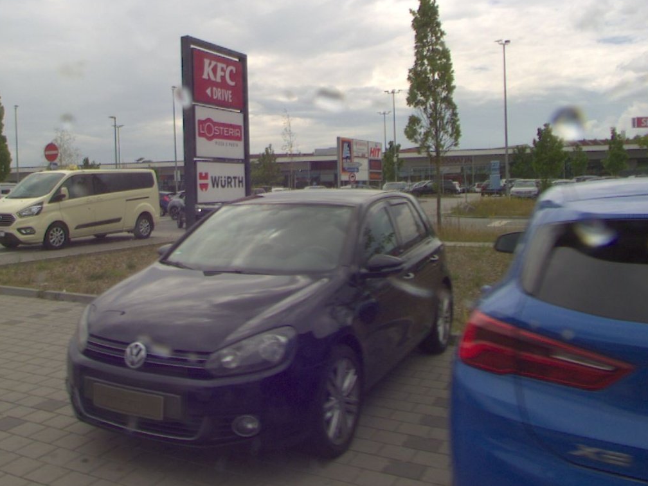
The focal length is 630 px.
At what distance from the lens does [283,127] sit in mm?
44432

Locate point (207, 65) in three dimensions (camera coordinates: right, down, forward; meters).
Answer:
(-2.54, -3.72, 13.35)

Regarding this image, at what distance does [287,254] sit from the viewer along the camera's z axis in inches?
218

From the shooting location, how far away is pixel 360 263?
14.0 feet

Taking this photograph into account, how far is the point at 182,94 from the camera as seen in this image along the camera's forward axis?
12.8m

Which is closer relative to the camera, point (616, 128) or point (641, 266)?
point (641, 266)

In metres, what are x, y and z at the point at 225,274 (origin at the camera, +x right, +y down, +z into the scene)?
(-0.67, 0.20, 4.22)

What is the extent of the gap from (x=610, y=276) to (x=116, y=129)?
164 ft

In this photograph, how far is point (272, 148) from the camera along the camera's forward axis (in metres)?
51.4

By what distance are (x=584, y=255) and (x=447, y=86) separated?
1762 centimetres

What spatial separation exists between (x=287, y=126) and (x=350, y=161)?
16.6ft

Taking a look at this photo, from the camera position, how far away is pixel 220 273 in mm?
4177

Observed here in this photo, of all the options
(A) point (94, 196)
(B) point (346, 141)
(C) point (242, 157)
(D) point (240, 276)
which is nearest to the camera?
(D) point (240, 276)

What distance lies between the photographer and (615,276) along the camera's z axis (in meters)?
2.37

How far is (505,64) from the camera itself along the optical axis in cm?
4411

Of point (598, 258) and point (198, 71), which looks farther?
point (198, 71)

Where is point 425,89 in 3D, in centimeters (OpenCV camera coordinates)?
(287, -427, 1864)

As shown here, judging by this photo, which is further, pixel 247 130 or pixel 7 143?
pixel 7 143

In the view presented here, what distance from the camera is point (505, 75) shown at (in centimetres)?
4410

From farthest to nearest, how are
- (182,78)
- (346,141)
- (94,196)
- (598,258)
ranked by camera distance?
(346,141) → (94,196) → (182,78) → (598,258)

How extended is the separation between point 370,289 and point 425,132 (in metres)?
16.2

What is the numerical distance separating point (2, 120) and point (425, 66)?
2035 cm

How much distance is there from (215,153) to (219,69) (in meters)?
1.83
